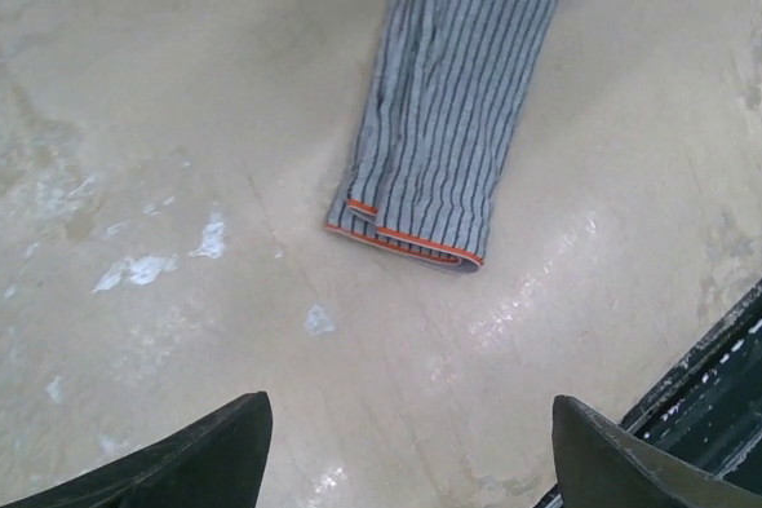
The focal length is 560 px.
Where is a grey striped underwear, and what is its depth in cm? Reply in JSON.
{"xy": [459, 48], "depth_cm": 31.8}
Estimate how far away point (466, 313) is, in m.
0.33
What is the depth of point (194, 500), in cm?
10.1
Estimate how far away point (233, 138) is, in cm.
29.1
